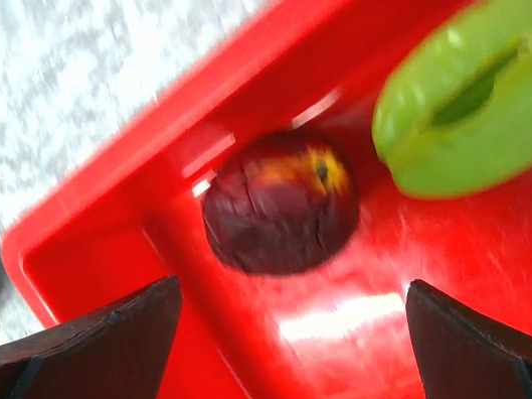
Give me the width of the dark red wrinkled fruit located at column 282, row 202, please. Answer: 65 millimeters
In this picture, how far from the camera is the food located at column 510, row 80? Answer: 123 millimeters
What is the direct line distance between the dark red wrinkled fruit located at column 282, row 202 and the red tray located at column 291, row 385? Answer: 148 millimeters
